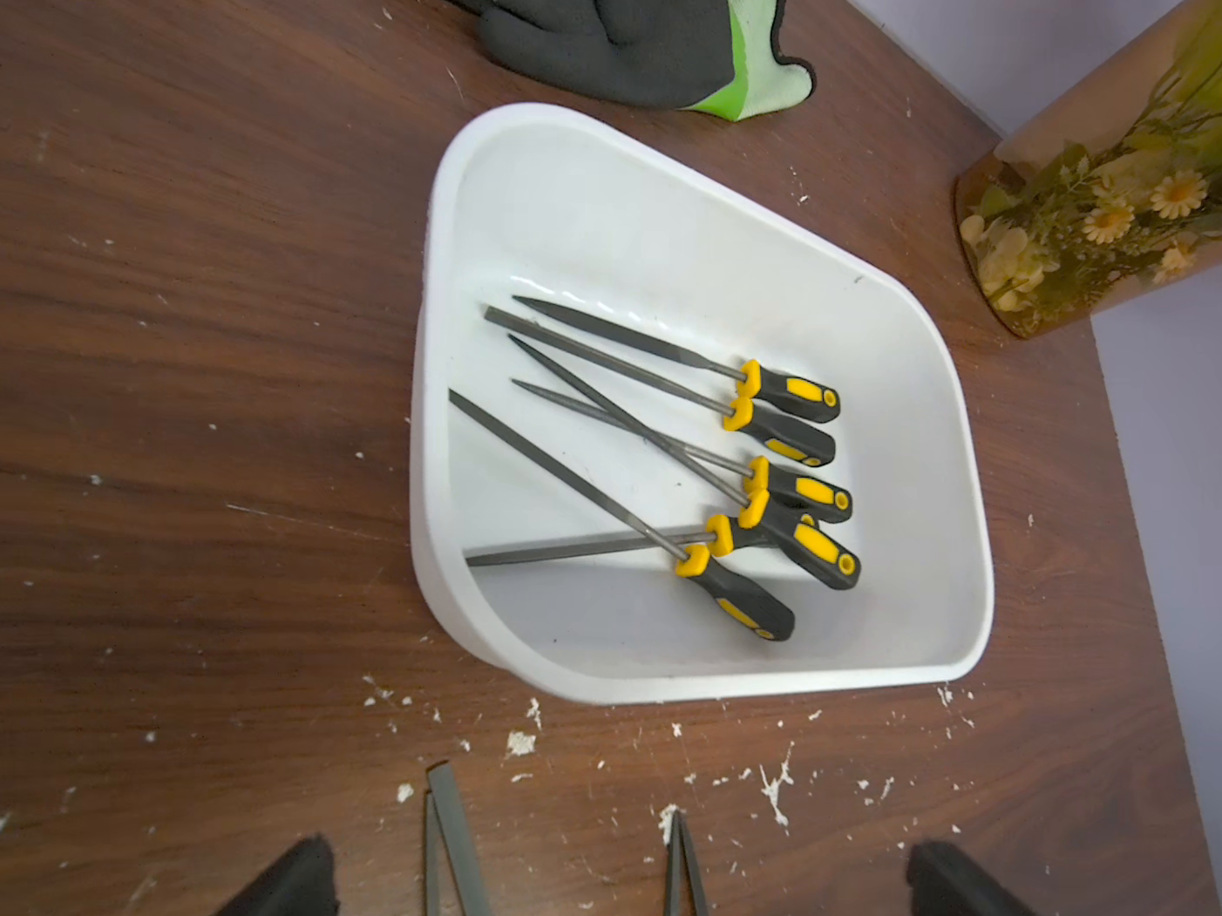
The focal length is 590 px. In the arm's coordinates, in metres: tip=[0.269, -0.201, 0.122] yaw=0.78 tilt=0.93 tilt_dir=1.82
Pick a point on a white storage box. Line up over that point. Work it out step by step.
White storage box: at (431, 385)
Going straight down, the gripper lands at: (423, 787)
Offset right in the picture ≈ -0.026 m
Offset up in the picture ≈ 0.088 m
Picture right, in the arm's axes = (cos(yaw), sin(yaw)) = (cos(0.78), sin(0.78)) = (0.711, 0.703)
Picture up, in the arm's axes = (-sin(yaw), cos(yaw)) = (-0.703, 0.711)
Move = offset right × picture right + offset up × picture up = -0.026 × (0.711, 0.703) + 0.088 × (-0.703, 0.711) = (-0.080, 0.044) m
Goal = tip + move = (0.269, -0.201) + (-0.080, 0.044) = (0.189, -0.157) m
Distance to move = √((-0.080)² + 0.044²) = 0.091 m
Lined up before the move (within 0.02 m)? 0.091 ≥ 0.02, so no
